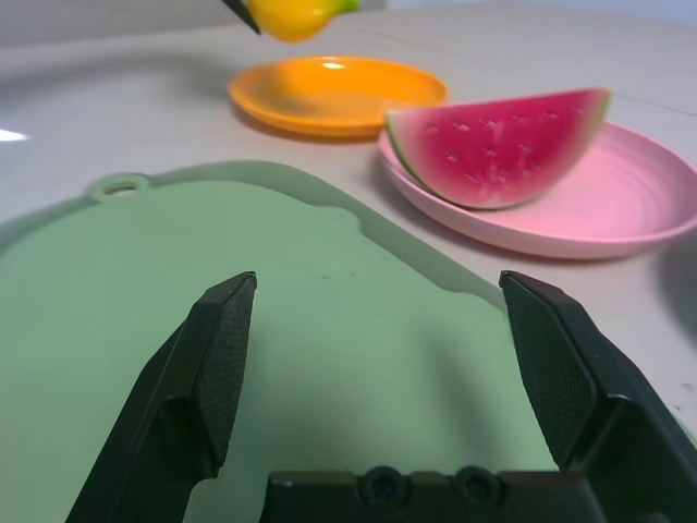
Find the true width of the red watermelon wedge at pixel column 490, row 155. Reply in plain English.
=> Around 5.9 centimetres, I'd say.
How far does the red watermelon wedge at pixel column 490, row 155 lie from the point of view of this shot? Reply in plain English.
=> Roughly 24.1 centimetres from the viewpoint.
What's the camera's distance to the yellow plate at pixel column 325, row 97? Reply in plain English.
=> Estimated at 43.4 centimetres.
